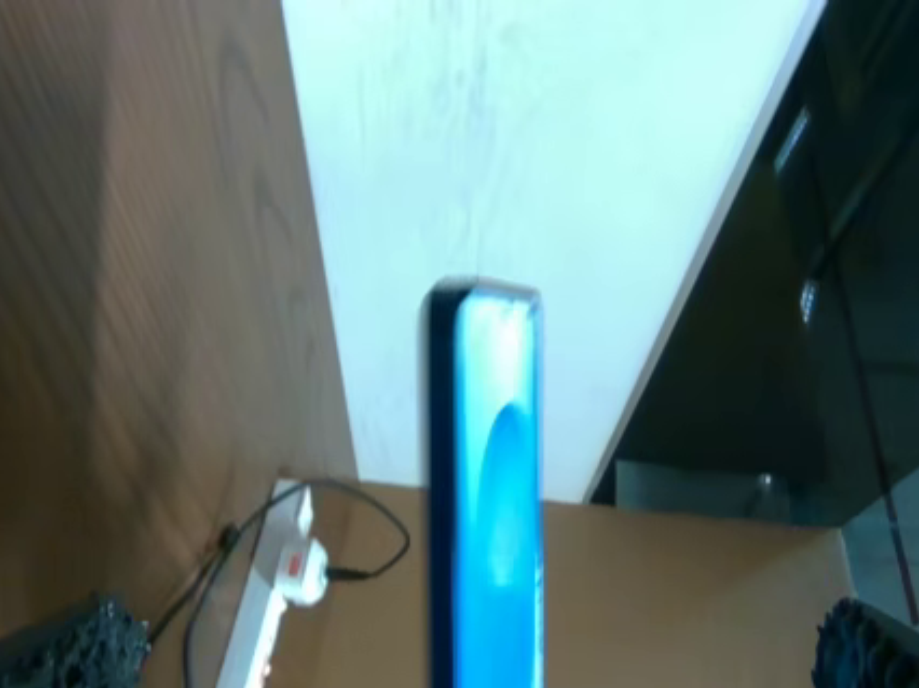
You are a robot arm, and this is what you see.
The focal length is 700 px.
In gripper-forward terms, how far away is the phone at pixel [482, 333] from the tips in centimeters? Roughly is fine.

roughly 6 cm

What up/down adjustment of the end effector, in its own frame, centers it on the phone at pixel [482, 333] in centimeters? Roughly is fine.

up by 2 cm

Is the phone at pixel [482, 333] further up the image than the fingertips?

yes

